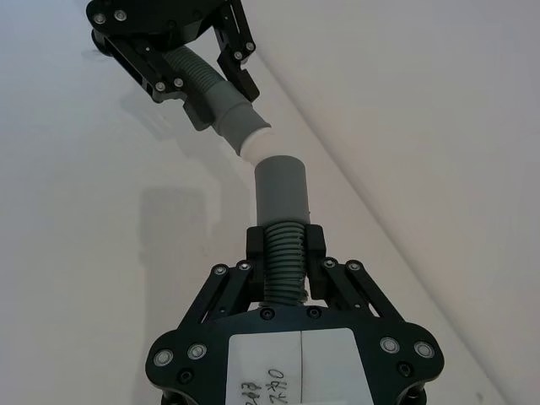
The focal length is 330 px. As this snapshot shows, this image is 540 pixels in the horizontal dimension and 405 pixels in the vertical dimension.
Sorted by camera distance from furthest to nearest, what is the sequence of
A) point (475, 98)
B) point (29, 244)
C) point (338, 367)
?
point (475, 98) > point (29, 244) > point (338, 367)

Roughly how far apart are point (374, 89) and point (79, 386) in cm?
40.1

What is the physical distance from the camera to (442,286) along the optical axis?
0.375 m

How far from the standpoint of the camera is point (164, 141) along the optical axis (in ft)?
1.034

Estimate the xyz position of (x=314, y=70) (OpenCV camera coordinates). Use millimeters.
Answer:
(56, -174, 435)

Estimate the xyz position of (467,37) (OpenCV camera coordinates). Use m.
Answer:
(0.187, -0.158, 0.313)

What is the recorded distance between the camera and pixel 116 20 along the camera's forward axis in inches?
6.77

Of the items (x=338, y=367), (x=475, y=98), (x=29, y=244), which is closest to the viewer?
(x=338, y=367)

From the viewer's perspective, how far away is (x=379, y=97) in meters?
0.397

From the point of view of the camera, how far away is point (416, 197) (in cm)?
39.5

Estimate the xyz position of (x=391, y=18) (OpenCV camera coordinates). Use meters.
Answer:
(0.130, -0.202, 0.359)

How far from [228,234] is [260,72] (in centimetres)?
23.4

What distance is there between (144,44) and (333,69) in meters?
0.296

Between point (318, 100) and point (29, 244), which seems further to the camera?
point (318, 100)

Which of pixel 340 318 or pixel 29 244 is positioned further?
pixel 29 244

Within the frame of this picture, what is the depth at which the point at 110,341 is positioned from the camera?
8.94 inches

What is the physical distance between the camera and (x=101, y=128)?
0.294m

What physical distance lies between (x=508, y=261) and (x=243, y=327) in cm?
34.3

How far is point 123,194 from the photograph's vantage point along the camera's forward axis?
0.274 metres

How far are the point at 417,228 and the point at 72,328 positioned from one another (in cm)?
35.9

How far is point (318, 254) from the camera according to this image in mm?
159

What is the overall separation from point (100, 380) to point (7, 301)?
7.9 cm
